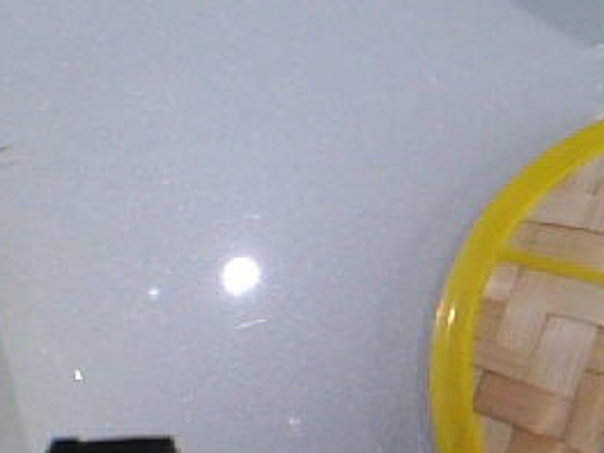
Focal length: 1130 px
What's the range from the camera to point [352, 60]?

It's about 46.8 cm away.

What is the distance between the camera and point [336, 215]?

Estimated at 43.2 cm.

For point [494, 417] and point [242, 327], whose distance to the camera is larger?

Point [242, 327] is the more distant one.

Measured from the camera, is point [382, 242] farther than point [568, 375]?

yes

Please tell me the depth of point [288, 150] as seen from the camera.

I'd estimate 45.0 cm.

